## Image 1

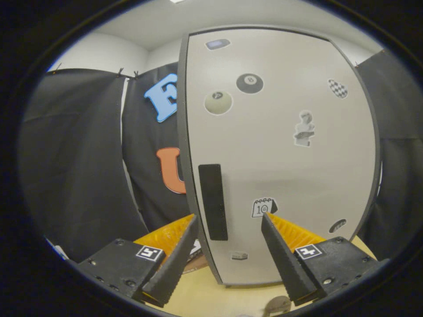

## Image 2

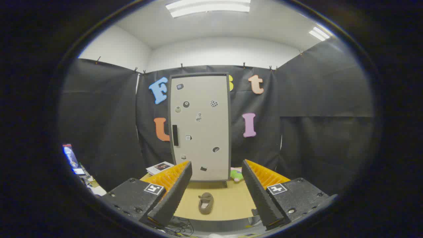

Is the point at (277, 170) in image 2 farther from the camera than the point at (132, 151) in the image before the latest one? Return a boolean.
True
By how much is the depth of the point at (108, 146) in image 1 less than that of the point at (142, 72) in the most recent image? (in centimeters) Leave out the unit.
42.9
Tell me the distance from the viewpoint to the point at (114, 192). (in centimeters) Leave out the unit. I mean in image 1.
74.6
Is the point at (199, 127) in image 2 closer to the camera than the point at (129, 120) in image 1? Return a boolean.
True
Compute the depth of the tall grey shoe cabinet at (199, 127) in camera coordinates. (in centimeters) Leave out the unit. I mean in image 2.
57.5
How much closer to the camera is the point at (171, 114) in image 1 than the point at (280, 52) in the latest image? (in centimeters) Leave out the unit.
41.4
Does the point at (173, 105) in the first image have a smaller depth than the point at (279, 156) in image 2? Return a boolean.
True
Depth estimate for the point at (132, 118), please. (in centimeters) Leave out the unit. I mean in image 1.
85.9
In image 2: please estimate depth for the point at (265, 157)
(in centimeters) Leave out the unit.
124.9
